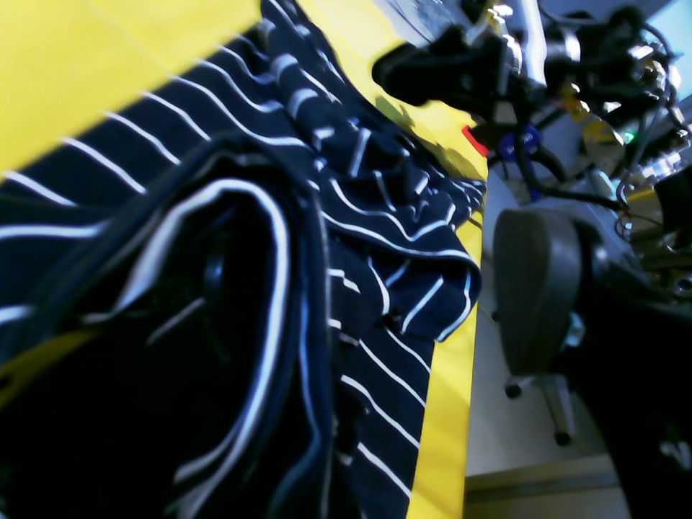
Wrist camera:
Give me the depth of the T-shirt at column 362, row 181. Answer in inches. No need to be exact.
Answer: About 10 in.
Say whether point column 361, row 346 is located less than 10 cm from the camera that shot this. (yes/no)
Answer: no
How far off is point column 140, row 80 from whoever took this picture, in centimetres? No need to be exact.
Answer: I'd estimate 21 cm.
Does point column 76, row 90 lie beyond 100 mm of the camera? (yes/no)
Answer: yes
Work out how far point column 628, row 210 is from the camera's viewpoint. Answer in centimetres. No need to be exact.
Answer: Point column 628, row 210 sits about 34 cm away.
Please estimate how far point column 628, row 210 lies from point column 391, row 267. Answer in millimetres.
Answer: 262 mm
